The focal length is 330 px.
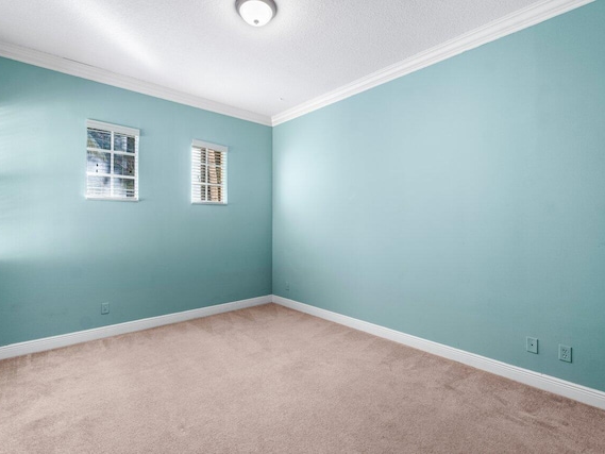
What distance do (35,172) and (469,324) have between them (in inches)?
166

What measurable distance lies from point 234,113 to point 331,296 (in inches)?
111

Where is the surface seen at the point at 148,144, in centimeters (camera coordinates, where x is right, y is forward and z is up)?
(-180, 373, 96)

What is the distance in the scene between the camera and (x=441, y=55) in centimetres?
307

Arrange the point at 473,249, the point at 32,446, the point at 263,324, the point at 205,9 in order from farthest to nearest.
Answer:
1. the point at 263,324
2. the point at 473,249
3. the point at 205,9
4. the point at 32,446

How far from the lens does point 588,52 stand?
7.67ft

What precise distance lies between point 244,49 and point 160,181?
1800 mm

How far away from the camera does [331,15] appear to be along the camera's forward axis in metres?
2.54

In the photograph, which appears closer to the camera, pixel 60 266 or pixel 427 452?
pixel 427 452

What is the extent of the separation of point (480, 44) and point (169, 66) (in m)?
2.92

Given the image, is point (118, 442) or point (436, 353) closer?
point (118, 442)

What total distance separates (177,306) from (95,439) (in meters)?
2.22

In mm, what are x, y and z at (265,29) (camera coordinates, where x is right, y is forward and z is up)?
(-312, 2700, 1643)

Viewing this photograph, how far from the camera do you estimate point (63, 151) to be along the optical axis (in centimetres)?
315

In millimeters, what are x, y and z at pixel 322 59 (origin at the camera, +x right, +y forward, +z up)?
(195, 3214, 1651)

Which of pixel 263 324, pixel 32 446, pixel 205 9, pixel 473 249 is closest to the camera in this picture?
pixel 32 446

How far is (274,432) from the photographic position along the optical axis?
1.93 metres

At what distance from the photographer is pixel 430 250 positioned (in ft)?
10.5

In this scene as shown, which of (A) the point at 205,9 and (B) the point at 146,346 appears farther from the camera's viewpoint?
(B) the point at 146,346

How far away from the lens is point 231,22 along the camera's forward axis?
2.61 m

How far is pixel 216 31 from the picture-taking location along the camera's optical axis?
2713mm

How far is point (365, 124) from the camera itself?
3.75 metres

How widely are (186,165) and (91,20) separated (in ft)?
5.78
